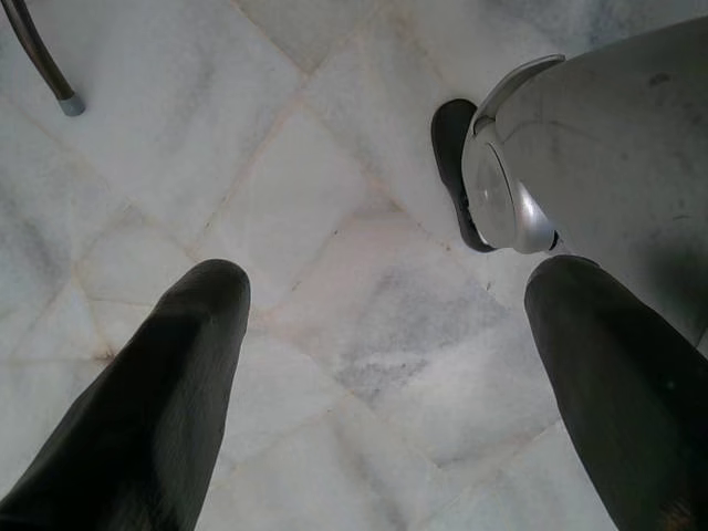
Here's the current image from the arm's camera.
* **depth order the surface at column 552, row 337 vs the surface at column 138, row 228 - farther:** The surface at column 138, row 228
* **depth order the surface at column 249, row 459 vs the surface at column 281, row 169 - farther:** The surface at column 249, row 459
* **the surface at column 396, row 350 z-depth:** 620 mm
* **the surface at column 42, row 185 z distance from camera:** 589 mm
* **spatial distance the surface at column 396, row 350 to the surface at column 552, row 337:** 541 mm
